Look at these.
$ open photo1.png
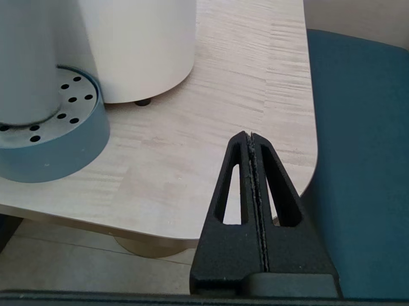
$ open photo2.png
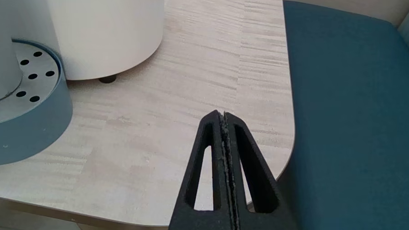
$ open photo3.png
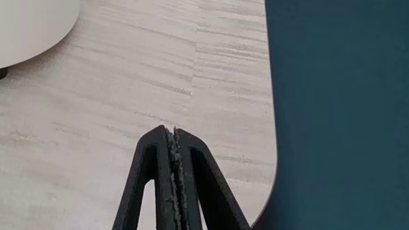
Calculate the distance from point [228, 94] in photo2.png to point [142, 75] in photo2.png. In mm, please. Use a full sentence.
The distance of point [228, 94] in photo2.png from point [142, 75] in photo2.png is about 105 mm.
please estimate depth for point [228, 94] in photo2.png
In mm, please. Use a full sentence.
Seen from the camera, point [228, 94] in photo2.png lies at a depth of 345 mm.
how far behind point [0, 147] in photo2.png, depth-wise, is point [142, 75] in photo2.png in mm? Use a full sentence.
Relative to point [0, 147] in photo2.png, point [142, 75] in photo2.png is further back by 118 mm.
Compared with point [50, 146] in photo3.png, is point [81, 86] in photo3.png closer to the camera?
No.
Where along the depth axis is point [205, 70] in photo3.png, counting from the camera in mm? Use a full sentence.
Measured from the camera, point [205, 70] in photo3.png is 384 mm away.
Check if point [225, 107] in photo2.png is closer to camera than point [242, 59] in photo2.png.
Yes.
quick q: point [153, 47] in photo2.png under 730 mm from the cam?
Yes.
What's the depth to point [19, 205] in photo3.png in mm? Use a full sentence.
Point [19, 205] in photo3.png is at a depth of 248 mm.
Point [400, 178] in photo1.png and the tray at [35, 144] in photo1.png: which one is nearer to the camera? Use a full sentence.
Looking at point [400, 178] in photo1.png and the tray at [35, 144] in photo1.png, the camera sits closer to the tray at [35, 144] in photo1.png.
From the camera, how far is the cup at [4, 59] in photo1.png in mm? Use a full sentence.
The cup at [4, 59] in photo1.png has a depth from the camera of 204 mm.
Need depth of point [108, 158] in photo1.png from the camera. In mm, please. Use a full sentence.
The camera sees point [108, 158] in photo1.png at a depth of 288 mm.
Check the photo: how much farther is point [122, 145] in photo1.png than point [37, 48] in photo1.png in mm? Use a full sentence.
Along the optical axis, point [122, 145] in photo1.png is offset behind point [37, 48] in photo1.png by 84 mm.
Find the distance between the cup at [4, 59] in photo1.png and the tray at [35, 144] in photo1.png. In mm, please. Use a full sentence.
The vector from the cup at [4, 59] in photo1.png to the tray at [35, 144] in photo1.png has a length of 68 mm.
